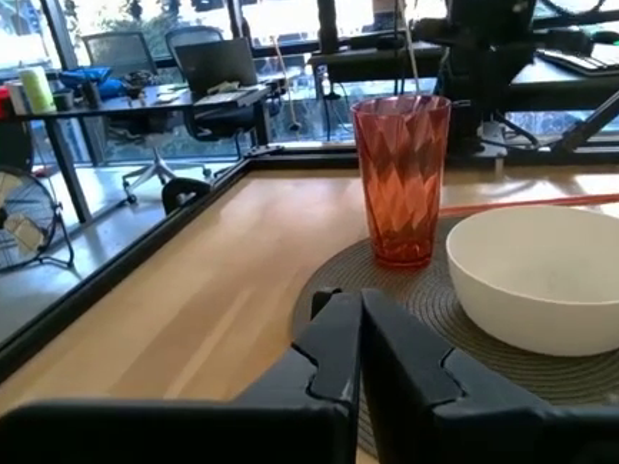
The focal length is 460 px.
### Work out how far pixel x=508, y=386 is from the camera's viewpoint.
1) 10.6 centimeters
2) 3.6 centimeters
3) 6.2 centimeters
3

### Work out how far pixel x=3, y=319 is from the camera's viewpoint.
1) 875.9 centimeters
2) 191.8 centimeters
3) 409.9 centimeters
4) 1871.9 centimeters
2

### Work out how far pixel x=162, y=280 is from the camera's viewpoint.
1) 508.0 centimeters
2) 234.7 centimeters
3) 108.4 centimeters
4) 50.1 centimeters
4

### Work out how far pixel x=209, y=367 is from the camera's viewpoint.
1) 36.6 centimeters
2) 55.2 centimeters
1

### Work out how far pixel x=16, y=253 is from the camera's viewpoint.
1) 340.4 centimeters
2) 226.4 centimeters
2

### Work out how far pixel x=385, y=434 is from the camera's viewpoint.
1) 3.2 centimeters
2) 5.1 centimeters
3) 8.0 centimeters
3

